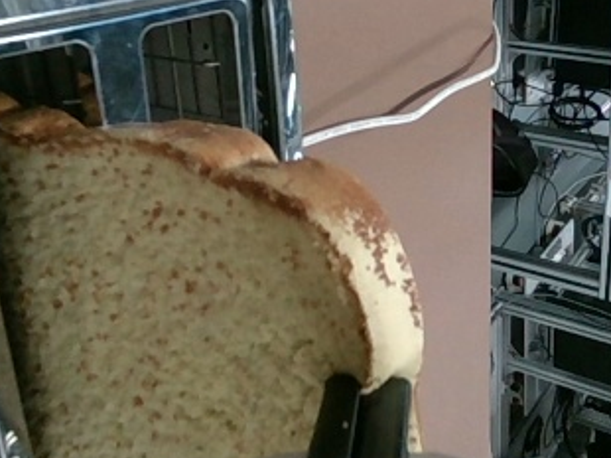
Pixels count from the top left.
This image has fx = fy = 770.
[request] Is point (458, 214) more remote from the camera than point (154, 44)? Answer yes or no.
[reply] Yes
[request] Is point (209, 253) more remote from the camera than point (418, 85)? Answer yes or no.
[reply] No
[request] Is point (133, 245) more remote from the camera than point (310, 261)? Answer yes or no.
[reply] Yes
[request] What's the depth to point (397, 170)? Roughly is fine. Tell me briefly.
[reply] 0.67 m.
